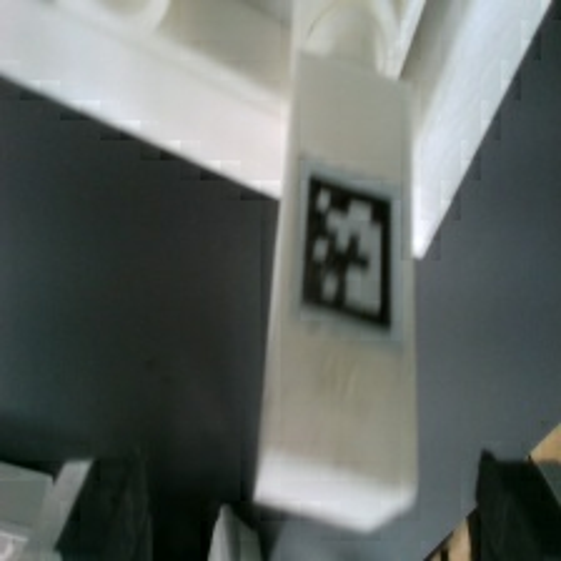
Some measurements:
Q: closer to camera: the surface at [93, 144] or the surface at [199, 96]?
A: The surface at [199, 96] is nearer the lens.
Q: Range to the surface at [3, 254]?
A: It's about 22.1 centimeters away.
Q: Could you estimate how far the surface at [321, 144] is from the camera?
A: Depth: 9.8 centimeters.
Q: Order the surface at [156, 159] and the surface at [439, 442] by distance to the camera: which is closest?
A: Closer: the surface at [156, 159]
